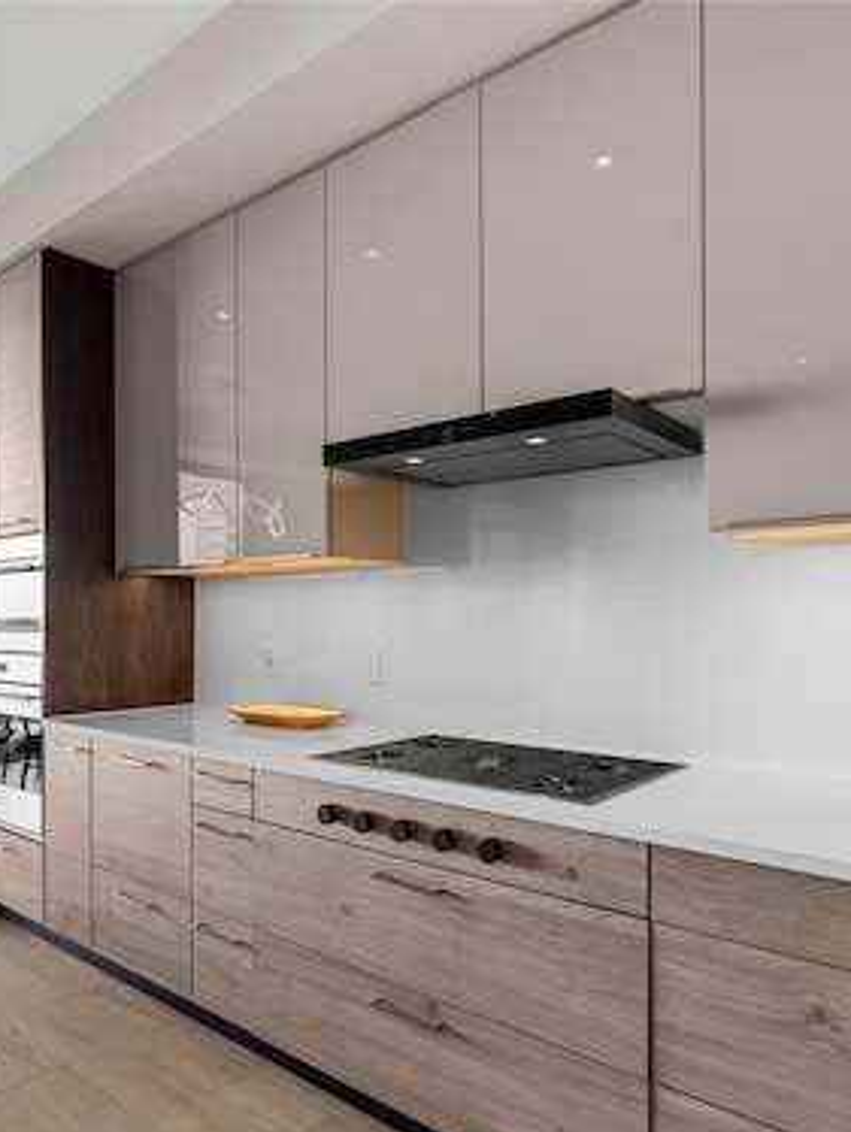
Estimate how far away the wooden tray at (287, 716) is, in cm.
260.5
